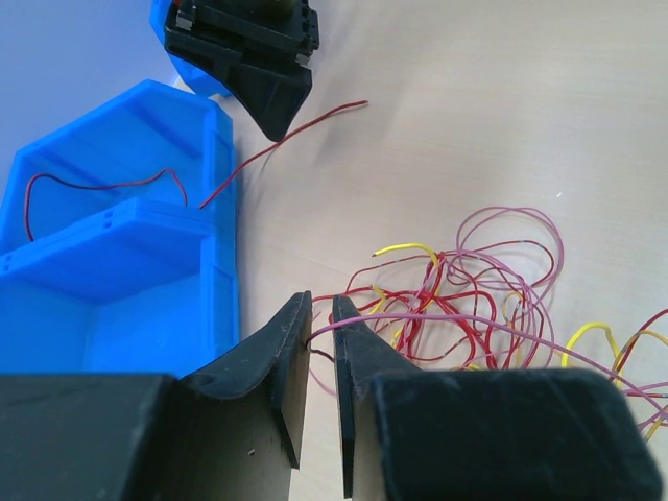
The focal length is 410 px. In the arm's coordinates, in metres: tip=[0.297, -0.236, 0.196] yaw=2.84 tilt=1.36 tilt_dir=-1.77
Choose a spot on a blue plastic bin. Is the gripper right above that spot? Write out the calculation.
Blue plastic bin: at (123, 284)
Spot straight below the gripper: (436, 374)
Gap right in the picture ≈ -0.312 m
Gap up in the picture ≈ 0.108 m
Picture right, in the arm's axes = (cos(yaw), sin(yaw)) = (cos(2.84), sin(2.84)) = (-0.955, 0.297)
Picture up, in the arm's axes = (-sin(yaw), cos(yaw)) = (-0.297, -0.955)
Move = gap right × picture right + gap up × picture up = -0.312 × (-0.955, 0.297) + 0.108 × (-0.297, -0.955) = (0.266, -0.196) m
Target = tip + move = (0.297, -0.236) + (0.266, -0.196) = (0.563, -0.432) m
Length of the move = √(0.266² + (-0.196)²) = 0.330 m
Lined up (within 0.02 m)? 0.330 ≥ 0.02, so no
